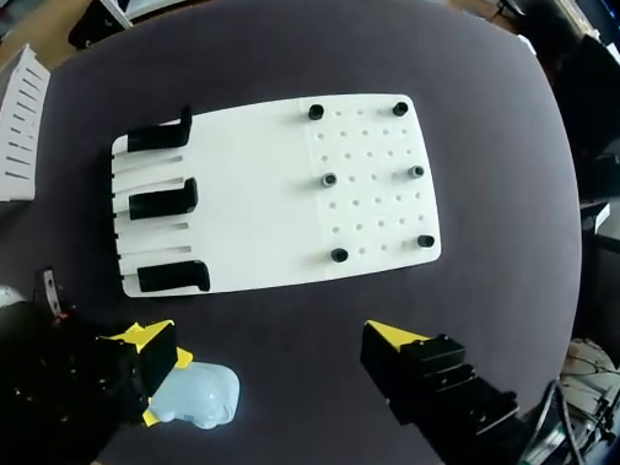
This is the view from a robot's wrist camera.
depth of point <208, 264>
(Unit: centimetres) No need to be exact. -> 20 centimetres or so.
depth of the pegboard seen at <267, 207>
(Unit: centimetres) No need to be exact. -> 21 centimetres or so.
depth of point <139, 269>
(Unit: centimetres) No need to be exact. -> 17 centimetres or so.
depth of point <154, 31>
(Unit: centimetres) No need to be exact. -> 20 centimetres or so.
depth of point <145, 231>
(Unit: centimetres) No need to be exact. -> 20 centimetres or so.
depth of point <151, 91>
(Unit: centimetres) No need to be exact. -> 20 centimetres or so.
